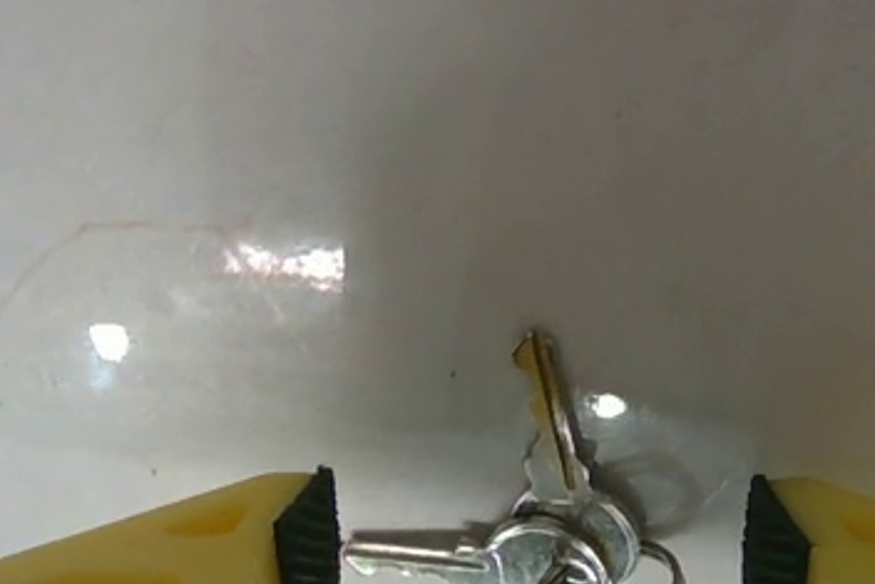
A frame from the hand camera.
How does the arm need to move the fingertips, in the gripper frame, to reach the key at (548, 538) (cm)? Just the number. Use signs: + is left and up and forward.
(-0.1, -0.8, 0.6)
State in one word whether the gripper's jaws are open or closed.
Open
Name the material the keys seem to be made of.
Shiny metal
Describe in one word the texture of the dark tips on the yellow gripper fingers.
Ridged
